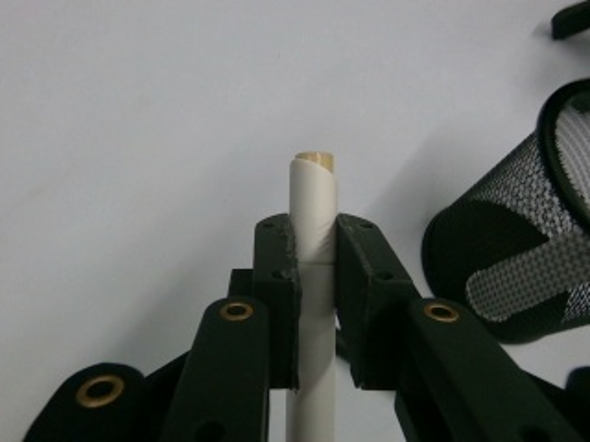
Which one's further back, the white pen @ 312,242 or the spot at 463,155?
=> the spot at 463,155
is the spot at 150,52 more distant from the lens than the spot at 561,126
Write 1 for yes and 0 for no.
=> 1
Under 6.7 in from the camera, the spot at 192,80? Write 1 for yes and 0 for no.
=> 0
Distance of the white pen @ 312,242 relative to the spot at 393,220?
=> 5.5 in
what depth is the spot at 207,76 at
=> 10.1 in
How far into the scene is the spot at 393,220, counting from the camera?
=> 9.1 in
In this picture, how far from the camera is the spot at 190,89?
=> 9.8 in
